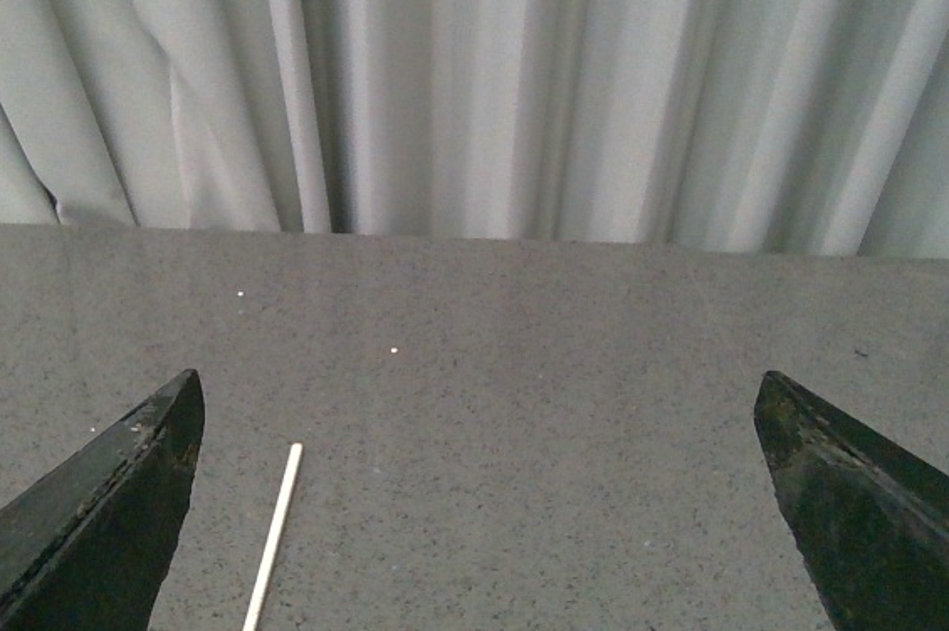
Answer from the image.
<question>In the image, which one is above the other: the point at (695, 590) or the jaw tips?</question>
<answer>the jaw tips</answer>
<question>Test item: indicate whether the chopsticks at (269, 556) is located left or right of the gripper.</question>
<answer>left</answer>
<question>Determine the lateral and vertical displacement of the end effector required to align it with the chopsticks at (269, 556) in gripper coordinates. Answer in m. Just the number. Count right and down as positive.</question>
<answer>(-0.091, 0.281)</answer>
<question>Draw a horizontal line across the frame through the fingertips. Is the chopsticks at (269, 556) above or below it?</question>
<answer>below</answer>
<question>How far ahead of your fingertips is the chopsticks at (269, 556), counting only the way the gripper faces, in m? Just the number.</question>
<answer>0.164</answer>
